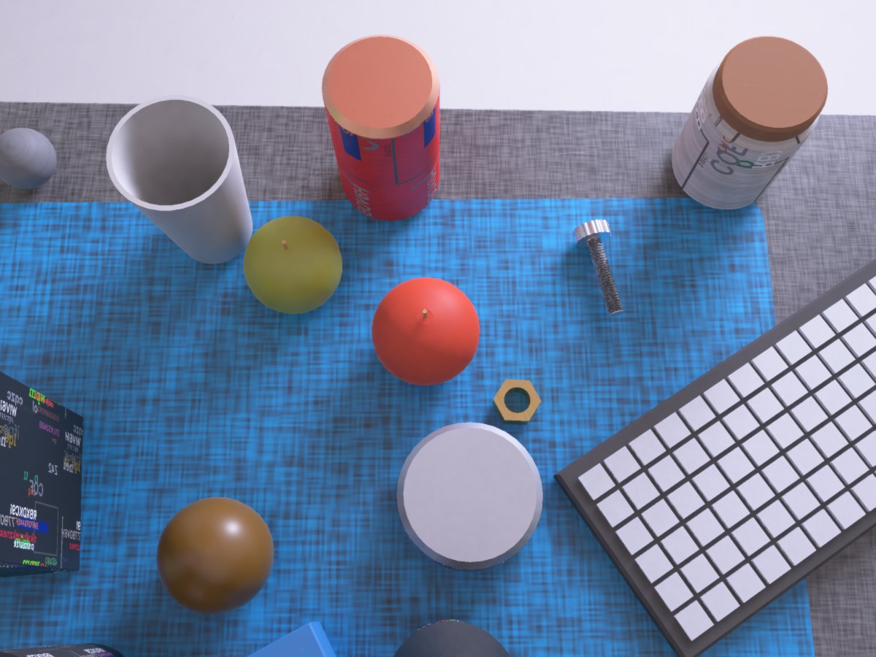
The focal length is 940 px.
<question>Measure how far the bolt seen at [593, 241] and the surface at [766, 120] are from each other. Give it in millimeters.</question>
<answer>130 millimetres.</answer>
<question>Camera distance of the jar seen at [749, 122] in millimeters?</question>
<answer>533 millimetres.</answer>
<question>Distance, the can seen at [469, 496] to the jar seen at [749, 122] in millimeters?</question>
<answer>266 millimetres.</answer>
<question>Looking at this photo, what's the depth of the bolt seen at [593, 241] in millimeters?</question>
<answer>611 millimetres.</answer>
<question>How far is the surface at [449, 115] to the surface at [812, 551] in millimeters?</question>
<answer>365 millimetres.</answer>
